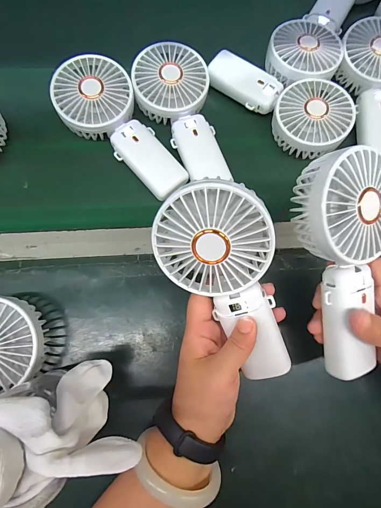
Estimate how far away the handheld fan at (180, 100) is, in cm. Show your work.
Endpoints: (161, 42), (193, 181)
Real span: about 16.8 cm
Span in pixels = sqrt((193 - 161)^2 + (181 - 42)^2) = 143 px
Focal length: about 310 px
Depth = focal length * real span / span in pixels = 310 * 16.8 / 143 = 36.4 cm
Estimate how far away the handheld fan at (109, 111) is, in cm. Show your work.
Endpoints: (75, 56), (163, 200)
Real span: about 19.3 cm
Span in pixels = sqrt((163 - 75)^2 + (200 - 56)^2) = 169 px
Depth = focal length * real span / span in pixels = 310 * 19.3 / 169 = 35.4 cm
